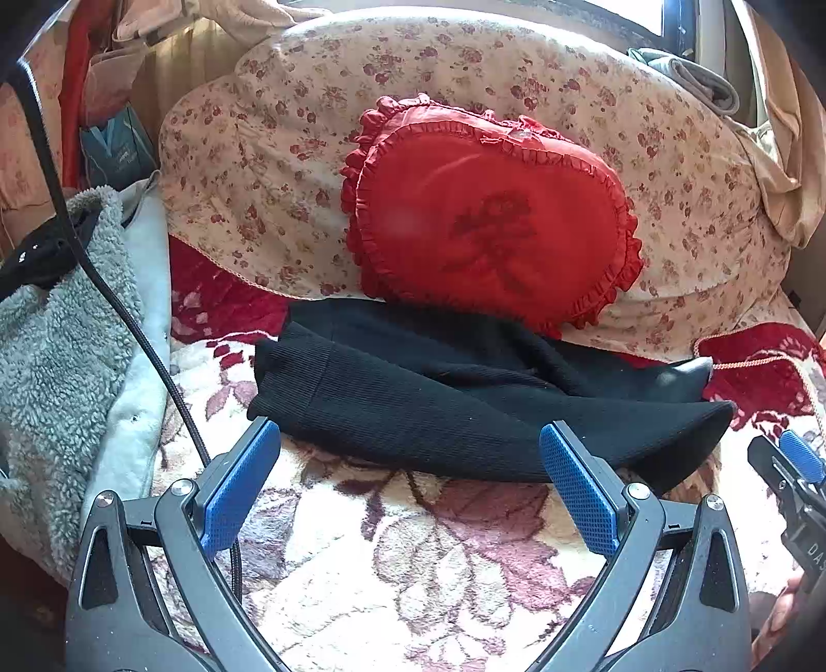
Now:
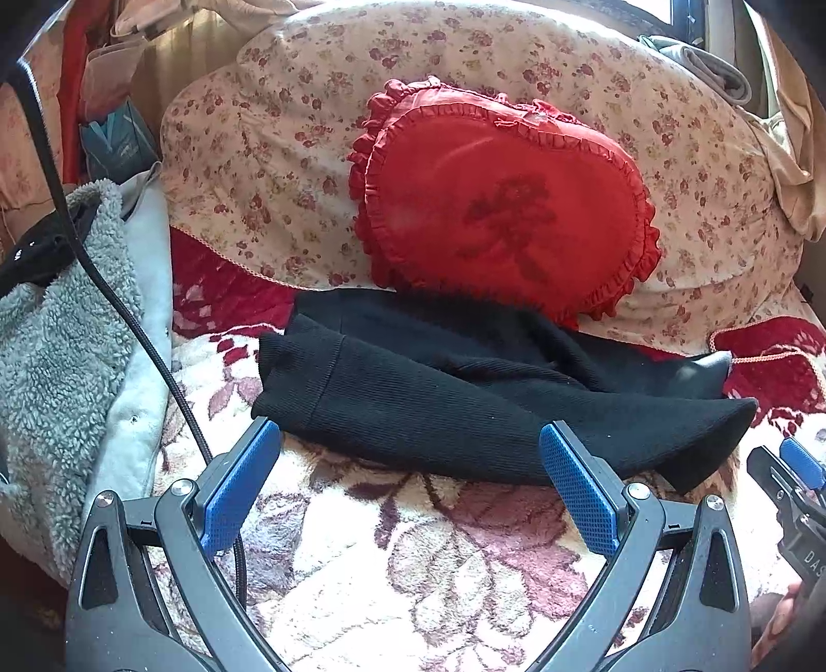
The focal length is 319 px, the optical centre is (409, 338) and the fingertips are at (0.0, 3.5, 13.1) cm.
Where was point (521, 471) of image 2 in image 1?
[508, 470]
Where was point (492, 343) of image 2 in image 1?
[475, 351]
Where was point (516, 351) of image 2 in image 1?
[498, 358]
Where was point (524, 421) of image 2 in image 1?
[507, 424]
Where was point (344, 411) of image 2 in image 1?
[335, 412]
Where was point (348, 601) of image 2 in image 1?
[336, 590]
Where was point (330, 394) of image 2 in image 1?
[321, 396]
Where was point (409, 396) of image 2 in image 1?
[396, 399]
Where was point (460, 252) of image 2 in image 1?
[445, 264]
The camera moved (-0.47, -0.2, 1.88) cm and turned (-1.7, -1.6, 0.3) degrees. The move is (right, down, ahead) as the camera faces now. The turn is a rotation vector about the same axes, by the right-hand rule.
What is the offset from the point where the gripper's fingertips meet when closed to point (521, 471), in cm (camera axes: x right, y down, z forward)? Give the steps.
Match in image 1: (508, 470)
Lens distortion: too large to triangulate
Depth ≈ 18.9 cm
Right of the camera ≈ 7.4 cm
Down from the camera ≈ 8.8 cm
From the fingertips = (right, down, depth) - fingertips = (7.4, 8.8, 18.9) - (0.0, 3.5, 13.1) = (7.4, 5.3, 5.8) cm
Is that point where the fingertips would close? no
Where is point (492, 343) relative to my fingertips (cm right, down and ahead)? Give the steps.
Match in image 1: (475, 351)
Lens distortion: small
Corrected for the turn = (475, 351) rotated by (1.7, 1.6, -0.3) degrees = (484, 341)
Disparity in x = 484 - 492 = -8 px, too small to triangulate
Depth ≈ 30.2 cm
Right of the camera ≈ 8.1 cm
Down from the camera ≈ 0.5 cm
From the fingertips = (right, down, depth) - fingertips = (8.1, 0.5, 30.2) - (0.0, 3.5, 13.1) = (8.1, -3.0, 17.1) cm
Is that point where the fingertips would close? no
